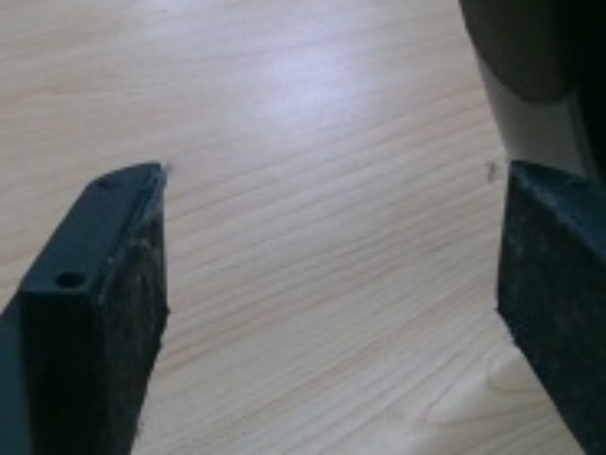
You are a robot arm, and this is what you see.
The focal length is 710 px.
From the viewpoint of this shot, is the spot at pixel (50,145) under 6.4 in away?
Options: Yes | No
No
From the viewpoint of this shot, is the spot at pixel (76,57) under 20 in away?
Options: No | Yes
Yes
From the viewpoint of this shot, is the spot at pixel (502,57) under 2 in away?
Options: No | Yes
No
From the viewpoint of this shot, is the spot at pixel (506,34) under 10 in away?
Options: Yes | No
Yes
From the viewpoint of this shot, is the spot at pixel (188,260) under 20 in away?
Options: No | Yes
Yes
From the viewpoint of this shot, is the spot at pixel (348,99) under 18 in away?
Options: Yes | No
Yes
